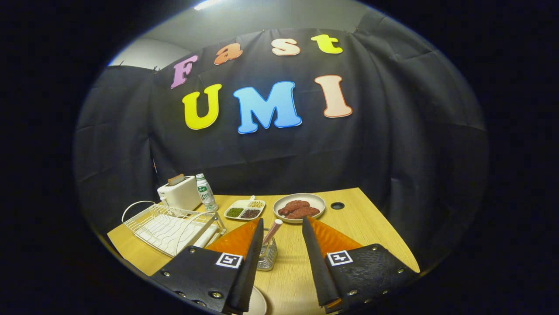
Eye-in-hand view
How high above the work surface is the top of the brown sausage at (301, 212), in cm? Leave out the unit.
2.1
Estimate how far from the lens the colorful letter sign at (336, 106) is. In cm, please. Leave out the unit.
67.4
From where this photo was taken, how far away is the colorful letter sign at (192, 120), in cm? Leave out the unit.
73.2
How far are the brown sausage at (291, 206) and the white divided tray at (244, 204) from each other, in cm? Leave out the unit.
21.4
